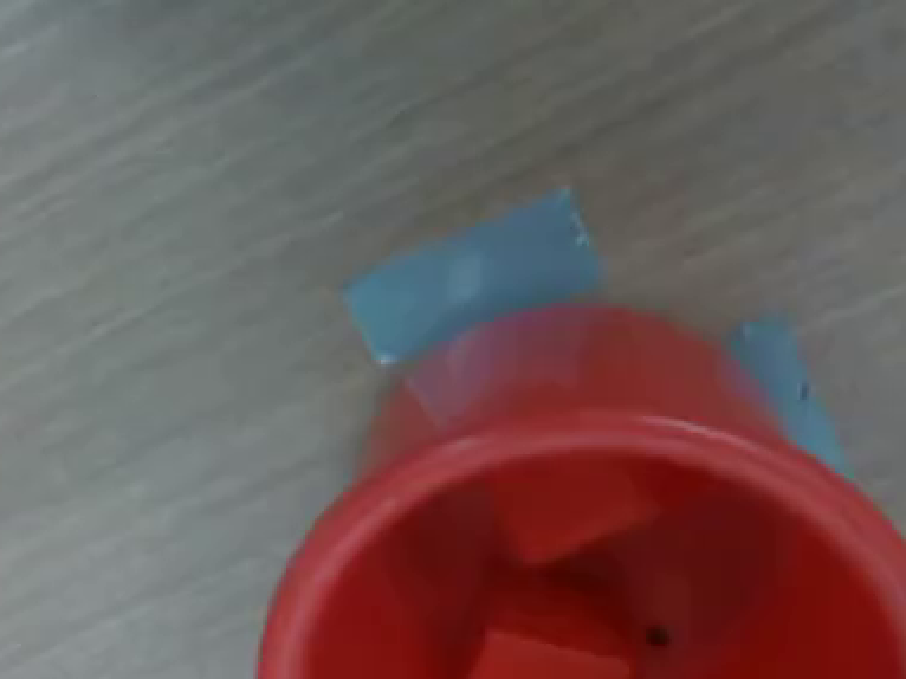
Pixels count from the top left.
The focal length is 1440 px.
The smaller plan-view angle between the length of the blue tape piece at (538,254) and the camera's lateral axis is 22°.
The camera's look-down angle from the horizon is 70°.
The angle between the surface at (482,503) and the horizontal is 6°.
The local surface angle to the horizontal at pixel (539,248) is 1°.
